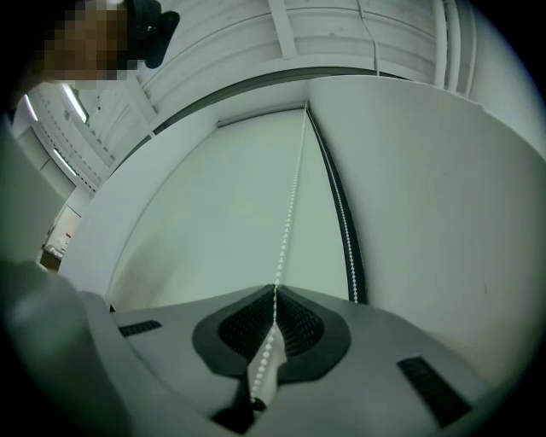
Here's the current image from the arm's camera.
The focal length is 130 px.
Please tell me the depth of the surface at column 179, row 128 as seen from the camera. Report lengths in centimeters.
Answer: Close to 59.5 centimeters.
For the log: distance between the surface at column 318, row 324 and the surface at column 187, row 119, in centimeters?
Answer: They're about 109.1 centimeters apart.
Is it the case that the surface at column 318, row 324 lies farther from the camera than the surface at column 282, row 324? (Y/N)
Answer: N
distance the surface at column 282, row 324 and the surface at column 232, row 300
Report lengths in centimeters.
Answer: Close to 5.3 centimeters.
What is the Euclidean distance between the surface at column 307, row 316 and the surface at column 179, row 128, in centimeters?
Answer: It's about 101.0 centimeters.
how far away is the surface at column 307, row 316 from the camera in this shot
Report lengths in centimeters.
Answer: 6.3 centimeters.
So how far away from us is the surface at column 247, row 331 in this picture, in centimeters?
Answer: About 6.9 centimeters from the camera.
